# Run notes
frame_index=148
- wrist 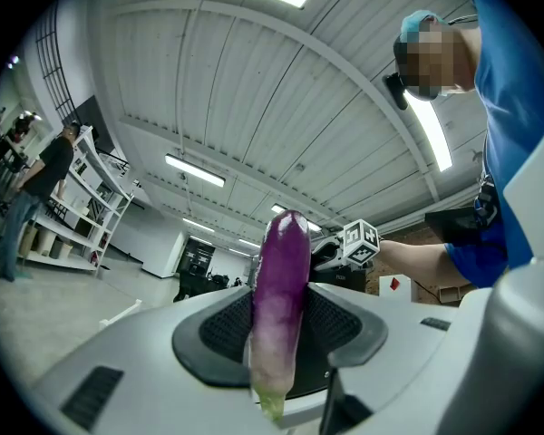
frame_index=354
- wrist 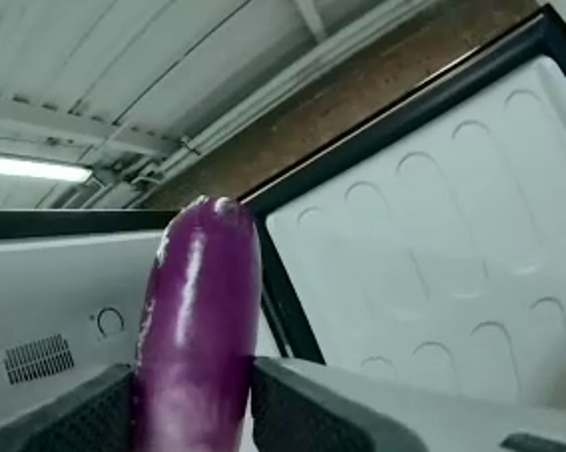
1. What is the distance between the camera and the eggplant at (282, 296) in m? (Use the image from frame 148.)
0.09
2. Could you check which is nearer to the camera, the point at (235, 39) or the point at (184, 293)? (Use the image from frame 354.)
point at (184, 293)
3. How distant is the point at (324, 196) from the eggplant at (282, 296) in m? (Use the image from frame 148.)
2.72
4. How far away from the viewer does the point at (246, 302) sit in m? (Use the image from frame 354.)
0.11
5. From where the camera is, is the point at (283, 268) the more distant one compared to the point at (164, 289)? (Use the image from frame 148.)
No.
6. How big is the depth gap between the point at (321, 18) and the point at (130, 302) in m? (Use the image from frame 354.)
2.00
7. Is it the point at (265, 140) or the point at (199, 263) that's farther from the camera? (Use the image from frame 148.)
point at (199, 263)
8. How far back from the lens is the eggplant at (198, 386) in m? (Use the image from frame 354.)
0.09
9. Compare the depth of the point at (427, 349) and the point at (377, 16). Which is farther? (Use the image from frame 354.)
point at (377, 16)
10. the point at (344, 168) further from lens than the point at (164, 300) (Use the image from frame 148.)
No.
